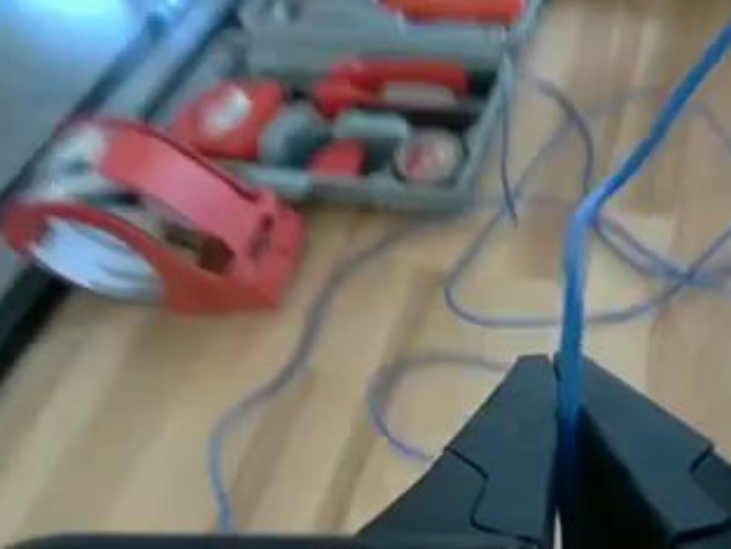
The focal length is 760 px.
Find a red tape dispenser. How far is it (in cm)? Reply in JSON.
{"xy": [131, 220], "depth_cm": 35.1}
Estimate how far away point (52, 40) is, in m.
2.189
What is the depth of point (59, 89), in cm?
202.6
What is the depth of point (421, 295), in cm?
39.3
